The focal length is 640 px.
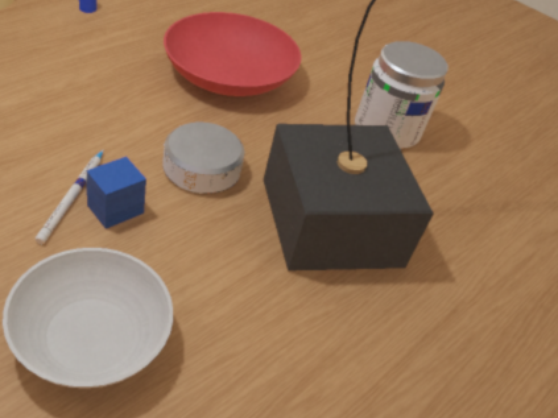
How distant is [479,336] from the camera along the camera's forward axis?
0.600 meters

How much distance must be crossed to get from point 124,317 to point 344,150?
0.858 ft

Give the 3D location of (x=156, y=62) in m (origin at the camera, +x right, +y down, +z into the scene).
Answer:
(-0.161, -0.192, 0.818)

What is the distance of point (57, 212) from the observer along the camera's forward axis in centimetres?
58.8

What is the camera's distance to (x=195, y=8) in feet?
3.080

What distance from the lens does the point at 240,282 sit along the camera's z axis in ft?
1.926

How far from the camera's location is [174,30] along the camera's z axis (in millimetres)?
814

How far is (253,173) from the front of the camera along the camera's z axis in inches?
27.52

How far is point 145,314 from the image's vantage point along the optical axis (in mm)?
525

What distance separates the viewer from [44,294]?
1.688 ft

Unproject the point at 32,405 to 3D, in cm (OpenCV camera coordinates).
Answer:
(-18.5, 14.8, 46.3)

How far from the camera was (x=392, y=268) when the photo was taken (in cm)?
63.6

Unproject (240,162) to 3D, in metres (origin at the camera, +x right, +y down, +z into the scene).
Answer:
(-0.041, -0.048, 0.659)
